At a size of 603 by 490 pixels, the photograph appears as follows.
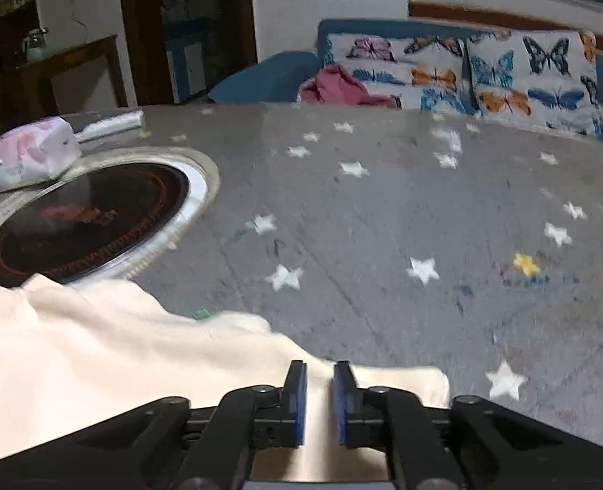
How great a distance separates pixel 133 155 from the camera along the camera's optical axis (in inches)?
18.93

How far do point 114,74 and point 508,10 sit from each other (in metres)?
2.389

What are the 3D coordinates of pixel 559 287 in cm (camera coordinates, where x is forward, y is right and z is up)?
(22.9, 17.0, -2.6)

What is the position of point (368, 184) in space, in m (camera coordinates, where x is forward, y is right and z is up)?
(0.357, 0.059, 0.054)

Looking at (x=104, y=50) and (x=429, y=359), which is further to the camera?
(x=104, y=50)

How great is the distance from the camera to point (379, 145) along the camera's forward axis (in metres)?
0.430

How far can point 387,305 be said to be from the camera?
230 millimetres

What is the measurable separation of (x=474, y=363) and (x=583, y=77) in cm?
178.8

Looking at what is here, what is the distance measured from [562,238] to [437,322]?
0.497 feet

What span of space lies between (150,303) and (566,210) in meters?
0.341

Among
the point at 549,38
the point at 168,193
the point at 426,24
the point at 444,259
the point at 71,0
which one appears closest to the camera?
the point at 444,259

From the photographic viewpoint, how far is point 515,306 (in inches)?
8.66

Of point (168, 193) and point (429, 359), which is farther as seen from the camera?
point (168, 193)

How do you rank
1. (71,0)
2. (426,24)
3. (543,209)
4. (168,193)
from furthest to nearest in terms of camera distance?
(71,0) → (426,24) → (168,193) → (543,209)

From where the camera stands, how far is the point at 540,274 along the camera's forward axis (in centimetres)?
24.2

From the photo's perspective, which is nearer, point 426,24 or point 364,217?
point 364,217

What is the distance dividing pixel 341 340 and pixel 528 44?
1.751 meters

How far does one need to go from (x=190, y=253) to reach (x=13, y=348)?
14.2 cm

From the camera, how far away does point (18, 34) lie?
7.707ft

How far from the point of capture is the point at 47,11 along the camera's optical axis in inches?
81.26

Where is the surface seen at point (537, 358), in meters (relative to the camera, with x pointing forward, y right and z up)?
(0.186, 0.126, -0.059)

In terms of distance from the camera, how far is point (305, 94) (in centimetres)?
151.5

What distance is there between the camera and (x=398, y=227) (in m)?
0.296
